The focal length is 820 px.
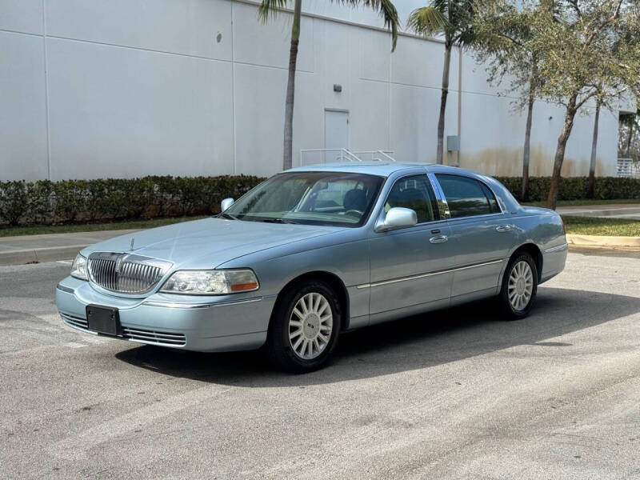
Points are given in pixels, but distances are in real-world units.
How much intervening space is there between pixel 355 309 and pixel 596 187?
32630 mm

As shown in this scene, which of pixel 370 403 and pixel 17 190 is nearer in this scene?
pixel 370 403

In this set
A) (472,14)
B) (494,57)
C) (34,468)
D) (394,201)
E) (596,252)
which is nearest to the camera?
(34,468)

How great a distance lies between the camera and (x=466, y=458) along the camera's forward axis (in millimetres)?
4363

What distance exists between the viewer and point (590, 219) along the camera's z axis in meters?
21.1

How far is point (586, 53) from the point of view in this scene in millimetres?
18516

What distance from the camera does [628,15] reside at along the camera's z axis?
62.1ft

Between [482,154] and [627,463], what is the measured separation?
1127 inches

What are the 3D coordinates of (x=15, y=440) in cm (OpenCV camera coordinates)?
(-172, 113, 462)

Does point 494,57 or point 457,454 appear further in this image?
point 494,57

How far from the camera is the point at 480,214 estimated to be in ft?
25.3

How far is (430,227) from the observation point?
703cm

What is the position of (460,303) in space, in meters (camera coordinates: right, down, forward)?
(1.27, 0.57, 7.37)

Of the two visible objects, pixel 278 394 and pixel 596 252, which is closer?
pixel 278 394

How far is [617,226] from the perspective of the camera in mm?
18719

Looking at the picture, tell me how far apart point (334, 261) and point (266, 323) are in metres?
0.75

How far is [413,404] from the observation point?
5336mm

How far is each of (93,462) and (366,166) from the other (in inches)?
155

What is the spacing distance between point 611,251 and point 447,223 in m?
8.24

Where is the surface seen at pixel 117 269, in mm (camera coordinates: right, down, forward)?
(-1465, 211, 5895)

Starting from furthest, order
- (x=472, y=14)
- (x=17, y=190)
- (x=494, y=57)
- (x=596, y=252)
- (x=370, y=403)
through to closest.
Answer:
(x=494, y=57) > (x=472, y=14) > (x=17, y=190) > (x=596, y=252) > (x=370, y=403)

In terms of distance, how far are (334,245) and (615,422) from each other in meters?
2.32

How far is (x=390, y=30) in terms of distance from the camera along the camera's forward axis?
27.0 m
